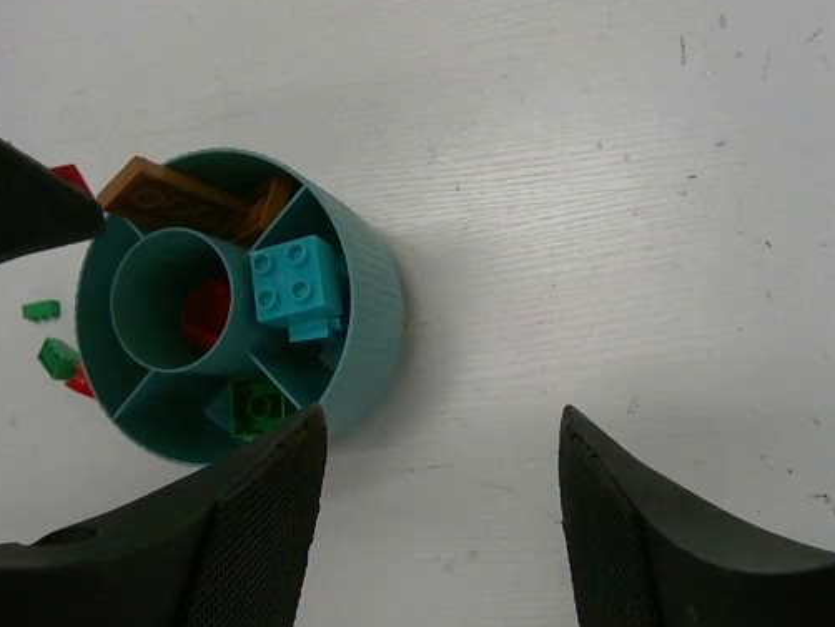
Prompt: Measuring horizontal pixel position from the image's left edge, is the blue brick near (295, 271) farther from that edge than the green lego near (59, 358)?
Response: Yes.

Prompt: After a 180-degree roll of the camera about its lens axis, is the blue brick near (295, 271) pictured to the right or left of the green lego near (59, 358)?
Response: Left.

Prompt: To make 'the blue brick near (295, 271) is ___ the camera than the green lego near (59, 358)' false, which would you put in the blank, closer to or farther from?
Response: Farther from.

